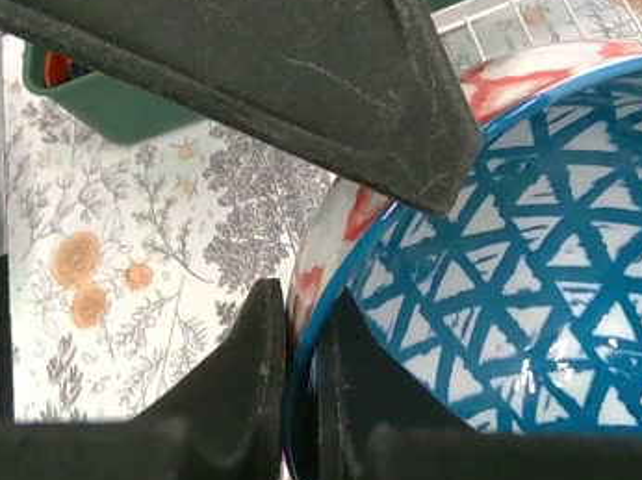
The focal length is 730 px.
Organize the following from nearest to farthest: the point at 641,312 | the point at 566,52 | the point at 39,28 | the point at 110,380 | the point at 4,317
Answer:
the point at 39,28 < the point at 566,52 < the point at 641,312 < the point at 110,380 < the point at 4,317

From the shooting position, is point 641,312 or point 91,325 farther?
point 91,325

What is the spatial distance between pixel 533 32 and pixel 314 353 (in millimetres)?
392

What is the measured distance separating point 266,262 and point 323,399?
0.358 meters

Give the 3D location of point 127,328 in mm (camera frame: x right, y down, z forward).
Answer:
(-122, 56, 459)

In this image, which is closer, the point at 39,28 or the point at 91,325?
the point at 39,28

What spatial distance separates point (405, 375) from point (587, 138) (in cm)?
9.9

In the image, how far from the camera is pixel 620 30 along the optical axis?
16.81 inches

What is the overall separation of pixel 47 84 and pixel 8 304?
155 mm

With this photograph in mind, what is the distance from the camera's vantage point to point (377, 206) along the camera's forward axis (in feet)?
0.359

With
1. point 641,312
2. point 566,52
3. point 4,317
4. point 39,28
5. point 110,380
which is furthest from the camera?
point 4,317

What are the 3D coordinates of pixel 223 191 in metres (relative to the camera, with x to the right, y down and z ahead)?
(-0.064, -0.032, 0.478)

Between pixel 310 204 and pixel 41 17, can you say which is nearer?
pixel 41 17

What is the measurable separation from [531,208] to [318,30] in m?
0.105

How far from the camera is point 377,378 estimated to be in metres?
0.092

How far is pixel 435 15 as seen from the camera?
0.449 meters

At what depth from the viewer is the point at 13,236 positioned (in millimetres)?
525

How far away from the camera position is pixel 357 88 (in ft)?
0.303

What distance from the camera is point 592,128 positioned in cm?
16.7

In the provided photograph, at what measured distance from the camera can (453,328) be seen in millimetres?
184

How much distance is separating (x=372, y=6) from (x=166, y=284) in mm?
390

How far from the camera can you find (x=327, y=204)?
131 mm

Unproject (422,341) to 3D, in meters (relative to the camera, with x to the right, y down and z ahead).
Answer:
(0.025, 0.025, 0.180)
